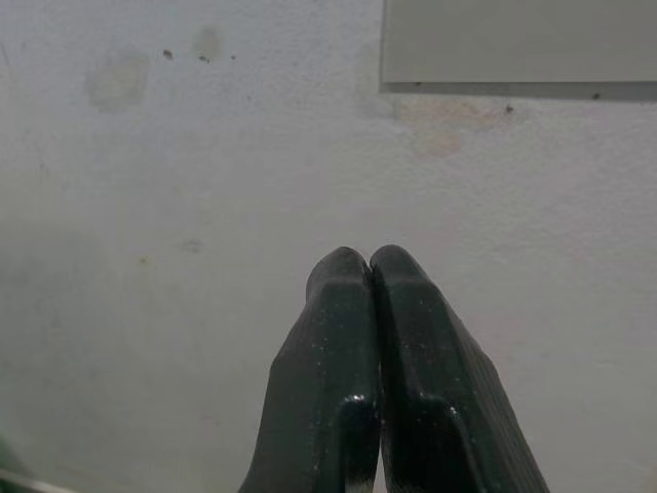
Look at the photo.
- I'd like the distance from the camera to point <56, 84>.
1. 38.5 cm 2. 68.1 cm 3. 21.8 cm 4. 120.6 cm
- 1
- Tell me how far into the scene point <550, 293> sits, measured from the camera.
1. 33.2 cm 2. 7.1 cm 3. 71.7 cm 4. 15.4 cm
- 1
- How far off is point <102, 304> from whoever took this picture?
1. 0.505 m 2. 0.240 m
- 1
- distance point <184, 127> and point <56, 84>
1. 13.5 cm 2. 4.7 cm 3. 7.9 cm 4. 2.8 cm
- 1
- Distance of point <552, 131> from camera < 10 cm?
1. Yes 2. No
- 2
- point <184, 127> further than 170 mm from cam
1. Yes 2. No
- 1
